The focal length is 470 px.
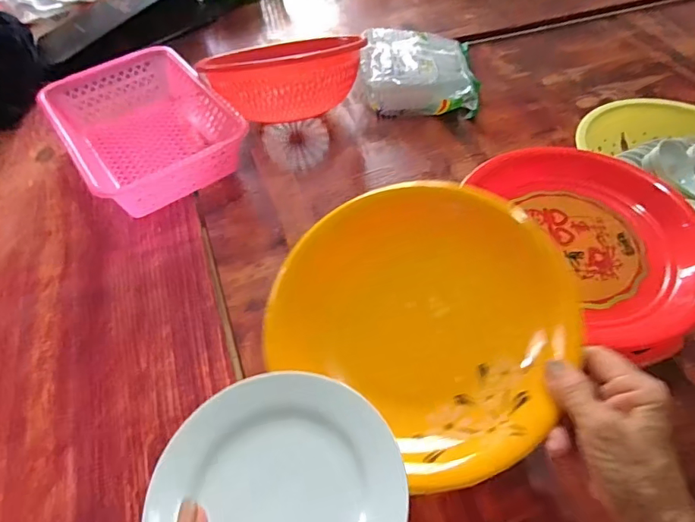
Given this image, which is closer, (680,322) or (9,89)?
(680,322)

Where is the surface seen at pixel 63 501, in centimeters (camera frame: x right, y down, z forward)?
(-25.9, 22.0, 42.9)

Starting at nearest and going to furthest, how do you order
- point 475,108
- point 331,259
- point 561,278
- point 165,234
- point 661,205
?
point 561,278 → point 331,259 → point 661,205 → point 165,234 → point 475,108

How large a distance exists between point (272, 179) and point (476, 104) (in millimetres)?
353

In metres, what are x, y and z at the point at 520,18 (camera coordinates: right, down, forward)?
(0.340, -0.477, 0.925)

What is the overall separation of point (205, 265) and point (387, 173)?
29.5 cm

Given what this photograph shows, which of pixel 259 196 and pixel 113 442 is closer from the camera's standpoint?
pixel 113 442

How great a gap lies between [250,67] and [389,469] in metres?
0.640

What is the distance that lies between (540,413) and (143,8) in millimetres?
990

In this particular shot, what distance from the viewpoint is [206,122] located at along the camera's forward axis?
75.6 centimetres

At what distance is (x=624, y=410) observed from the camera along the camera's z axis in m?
0.298

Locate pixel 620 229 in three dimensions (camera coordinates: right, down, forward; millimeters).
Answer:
(296, -34, 510)

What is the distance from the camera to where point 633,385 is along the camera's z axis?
0.301 m

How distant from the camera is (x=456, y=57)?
0.818 m

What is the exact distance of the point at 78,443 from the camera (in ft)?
1.515

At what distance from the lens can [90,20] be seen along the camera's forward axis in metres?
0.870

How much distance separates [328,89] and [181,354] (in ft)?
1.538

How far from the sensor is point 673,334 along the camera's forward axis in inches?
16.49

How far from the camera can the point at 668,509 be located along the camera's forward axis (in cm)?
26.8

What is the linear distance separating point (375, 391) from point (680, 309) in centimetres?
28.8

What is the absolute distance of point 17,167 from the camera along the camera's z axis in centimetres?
72.4

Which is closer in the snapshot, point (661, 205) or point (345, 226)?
point (345, 226)

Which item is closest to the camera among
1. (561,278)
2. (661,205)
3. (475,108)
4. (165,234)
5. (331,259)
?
(561,278)
